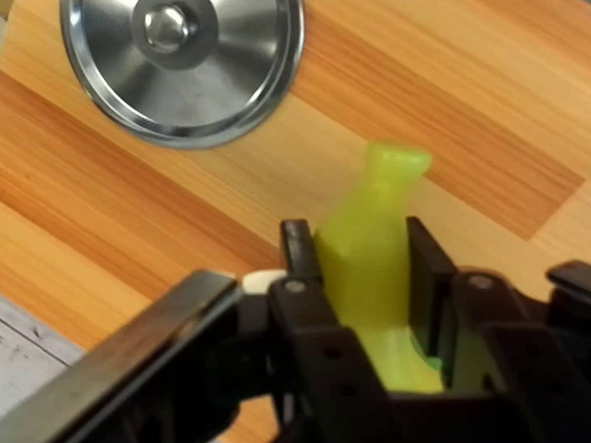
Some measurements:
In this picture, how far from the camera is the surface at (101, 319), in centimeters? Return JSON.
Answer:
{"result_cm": 29.6}
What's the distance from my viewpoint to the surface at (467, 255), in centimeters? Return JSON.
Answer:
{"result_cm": 24.3}
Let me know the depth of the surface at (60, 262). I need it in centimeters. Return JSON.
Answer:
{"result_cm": 28.7}
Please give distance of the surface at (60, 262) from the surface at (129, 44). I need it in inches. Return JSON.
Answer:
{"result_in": 4.6}
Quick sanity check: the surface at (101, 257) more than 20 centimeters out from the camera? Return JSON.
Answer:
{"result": true}
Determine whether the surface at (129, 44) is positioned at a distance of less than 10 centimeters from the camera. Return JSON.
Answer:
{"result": false}
